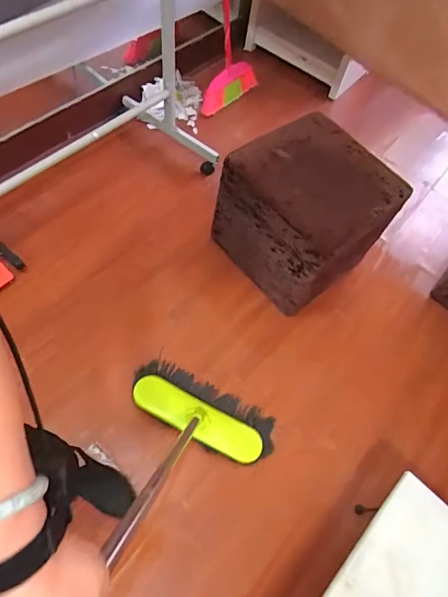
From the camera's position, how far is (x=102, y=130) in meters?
1.443

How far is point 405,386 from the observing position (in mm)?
1437

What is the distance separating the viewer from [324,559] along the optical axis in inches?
40.06

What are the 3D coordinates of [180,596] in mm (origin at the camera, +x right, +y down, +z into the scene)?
(-108, 730, 1027)

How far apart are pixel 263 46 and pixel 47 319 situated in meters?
1.933

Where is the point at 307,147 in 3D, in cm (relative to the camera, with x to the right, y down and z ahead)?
(28.2, -50.8, 140.7)

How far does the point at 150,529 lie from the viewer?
1.104m

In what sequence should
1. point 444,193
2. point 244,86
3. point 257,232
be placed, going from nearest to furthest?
1. point 257,232
2. point 444,193
3. point 244,86

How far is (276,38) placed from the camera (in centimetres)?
213.7

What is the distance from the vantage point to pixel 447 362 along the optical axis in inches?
56.05

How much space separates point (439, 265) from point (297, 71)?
4.760 ft

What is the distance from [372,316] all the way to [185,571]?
99.9 centimetres

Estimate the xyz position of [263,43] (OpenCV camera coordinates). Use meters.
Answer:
(0.218, -1.399, 2.302)

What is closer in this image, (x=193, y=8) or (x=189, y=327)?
(x=189, y=327)

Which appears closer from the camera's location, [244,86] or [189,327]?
[189,327]

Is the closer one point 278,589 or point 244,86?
point 278,589

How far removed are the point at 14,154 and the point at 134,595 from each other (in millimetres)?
1505

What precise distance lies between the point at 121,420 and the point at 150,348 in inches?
9.48

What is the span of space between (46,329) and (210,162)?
0.926 meters

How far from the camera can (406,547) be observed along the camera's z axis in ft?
2.589

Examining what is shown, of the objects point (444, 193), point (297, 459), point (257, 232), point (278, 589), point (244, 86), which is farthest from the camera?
point (244, 86)

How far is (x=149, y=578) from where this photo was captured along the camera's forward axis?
3.449 feet

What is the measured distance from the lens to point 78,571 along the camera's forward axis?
1.121ft
